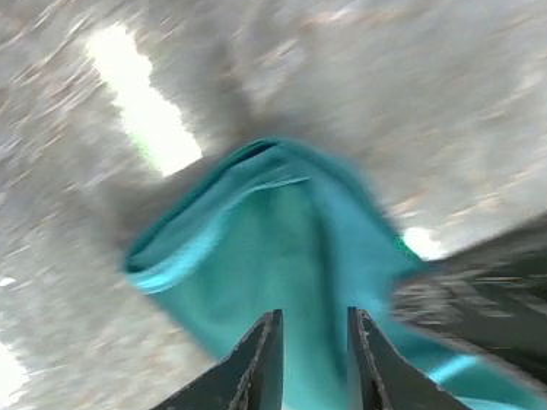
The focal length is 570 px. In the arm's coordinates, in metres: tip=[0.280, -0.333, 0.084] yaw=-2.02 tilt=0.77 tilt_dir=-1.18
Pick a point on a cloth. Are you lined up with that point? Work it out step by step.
Cloth: at (285, 229)
Spot straight below the gripper: (213, 255)
Error right in the image ≈ 0.029 m
Error up in the image ≈ 0.004 m
Image right, in the arm's axes = (cos(yaw), sin(yaw)) = (cos(-2.02), sin(-2.02)) = (-0.434, -0.901)
Image up, in the arm's axes = (-sin(yaw), cos(yaw)) = (0.901, -0.434)
Move = error right · image right + error up · image up = 0.029 · (-0.434, -0.901) + 0.004 · (0.901, -0.434) = (-0.009, -0.028) m
Target = tip + move = (0.280, -0.333) + (-0.009, -0.028) = (0.271, -0.361) m
Length of the move = √((-0.009)² + (-0.028)²) = 0.029 m
Lined up (within 0.02 m)? 0.029 ≥ 0.02, so no
